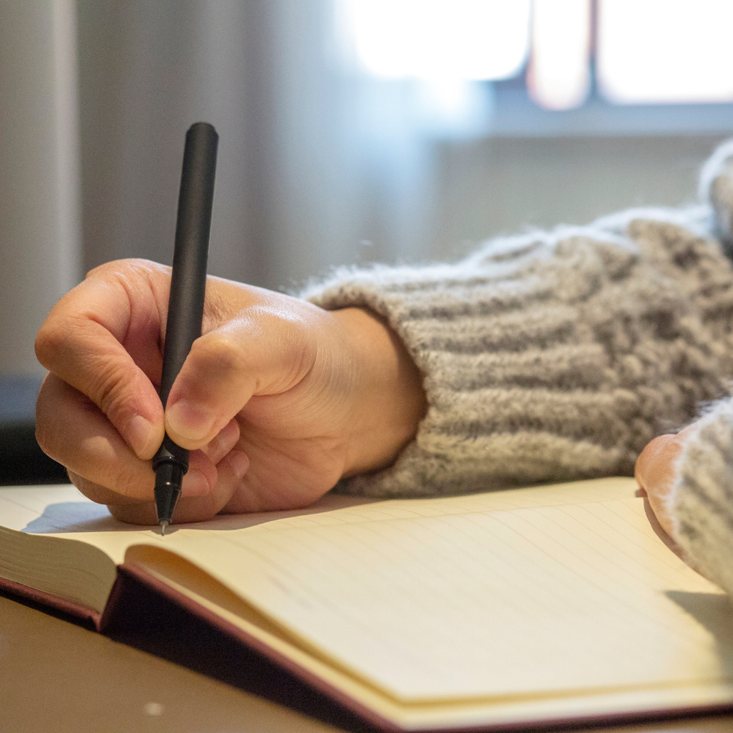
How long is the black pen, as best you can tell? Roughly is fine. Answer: Approx. 135 mm
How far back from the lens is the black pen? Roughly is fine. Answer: Approx. 360 mm
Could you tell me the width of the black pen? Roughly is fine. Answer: Approx. 11 mm
